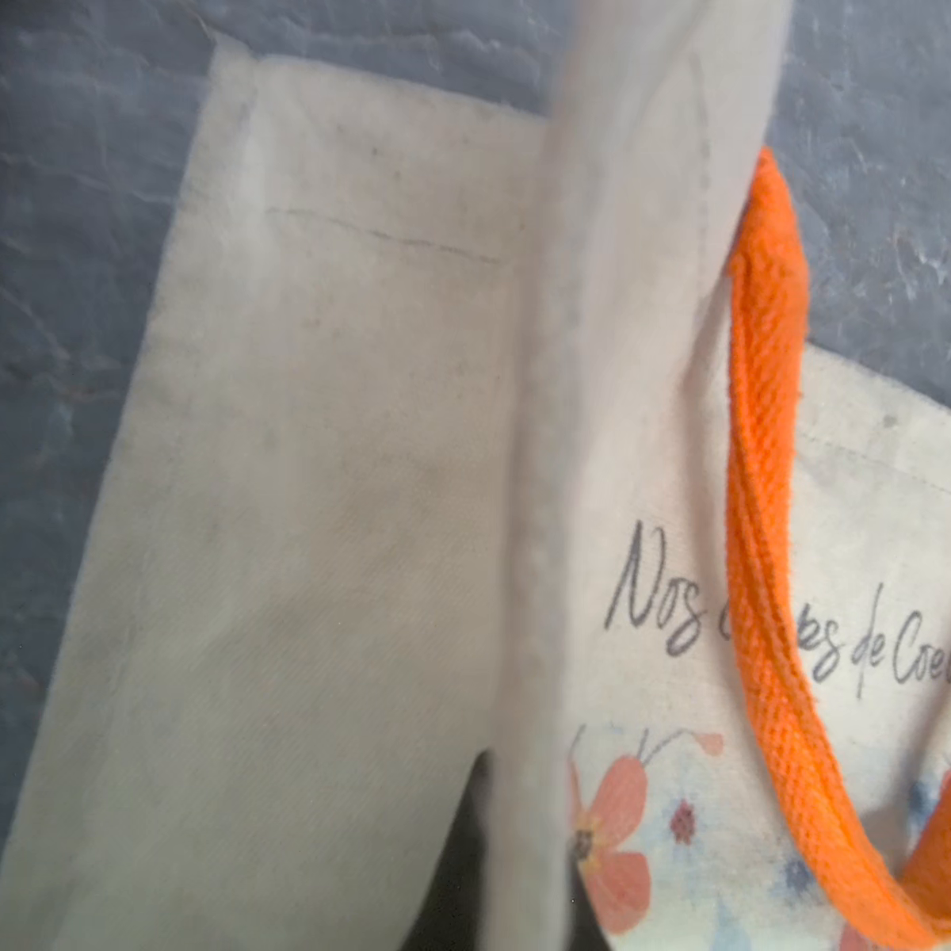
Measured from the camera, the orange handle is 141mm away.
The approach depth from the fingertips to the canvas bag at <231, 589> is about 25mm.
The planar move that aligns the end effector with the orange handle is 108mm to the right and 72mm down.
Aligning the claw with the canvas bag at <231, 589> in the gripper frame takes 56mm to the left and 21mm up.
